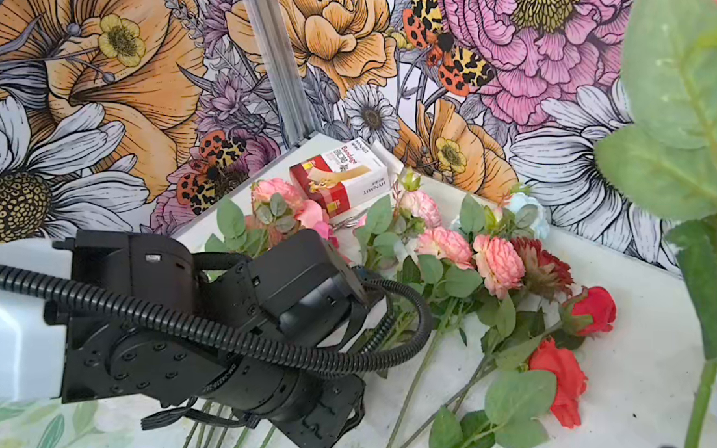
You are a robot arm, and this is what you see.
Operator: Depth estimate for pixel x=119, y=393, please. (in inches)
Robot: approx. 10.1 in
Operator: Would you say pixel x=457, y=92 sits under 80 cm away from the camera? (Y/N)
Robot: Y
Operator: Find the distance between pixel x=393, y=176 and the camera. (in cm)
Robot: approx. 73.6 cm
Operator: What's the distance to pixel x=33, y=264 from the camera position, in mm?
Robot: approx. 245 mm
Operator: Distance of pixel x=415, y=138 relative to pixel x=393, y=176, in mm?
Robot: approx. 71 mm
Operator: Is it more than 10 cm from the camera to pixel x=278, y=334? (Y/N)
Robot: Y
